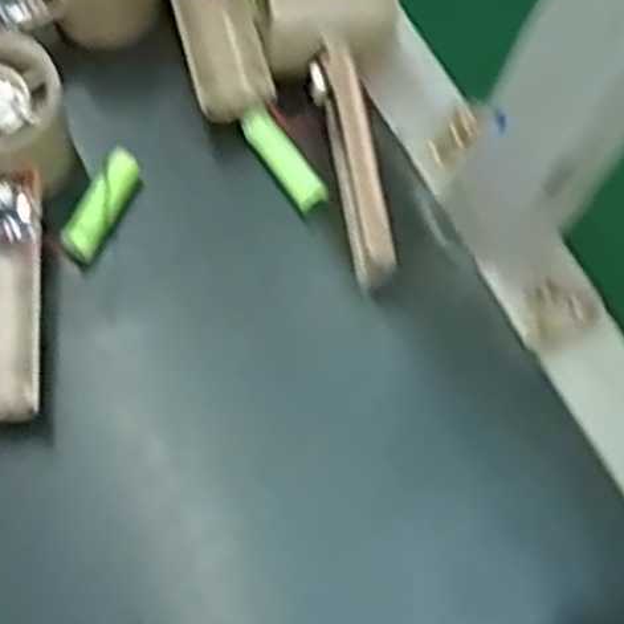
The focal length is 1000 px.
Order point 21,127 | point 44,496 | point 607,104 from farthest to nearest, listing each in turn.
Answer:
point 44,496, point 21,127, point 607,104

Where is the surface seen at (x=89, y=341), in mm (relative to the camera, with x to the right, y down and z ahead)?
(-99, 13, 437)

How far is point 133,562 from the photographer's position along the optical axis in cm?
46.4

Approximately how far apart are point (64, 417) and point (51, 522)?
0.162ft

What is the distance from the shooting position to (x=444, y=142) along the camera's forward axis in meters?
0.467

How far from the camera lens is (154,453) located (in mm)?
460

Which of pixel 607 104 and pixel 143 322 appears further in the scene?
pixel 143 322

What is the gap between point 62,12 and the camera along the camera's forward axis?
0.447 m

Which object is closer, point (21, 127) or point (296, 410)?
point (21, 127)

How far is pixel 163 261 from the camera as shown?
44.7 centimetres

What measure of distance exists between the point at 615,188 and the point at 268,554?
0.243m

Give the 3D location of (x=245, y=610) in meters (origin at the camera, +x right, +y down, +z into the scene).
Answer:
(-0.032, 0.142, 0.477)

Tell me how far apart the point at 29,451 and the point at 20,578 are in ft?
0.195

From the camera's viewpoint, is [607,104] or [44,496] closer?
[607,104]

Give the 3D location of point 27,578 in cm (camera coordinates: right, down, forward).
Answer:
(-12.9, 12.1, 44.4)

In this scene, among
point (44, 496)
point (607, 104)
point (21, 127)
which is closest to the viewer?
point (607, 104)

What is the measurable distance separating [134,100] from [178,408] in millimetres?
151

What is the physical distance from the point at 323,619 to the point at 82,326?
18.1cm

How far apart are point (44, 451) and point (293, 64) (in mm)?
205

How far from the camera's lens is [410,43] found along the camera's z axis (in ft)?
1.487

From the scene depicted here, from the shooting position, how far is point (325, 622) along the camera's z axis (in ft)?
1.572

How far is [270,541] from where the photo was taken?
48.0 cm

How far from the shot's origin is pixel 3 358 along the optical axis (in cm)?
39.6
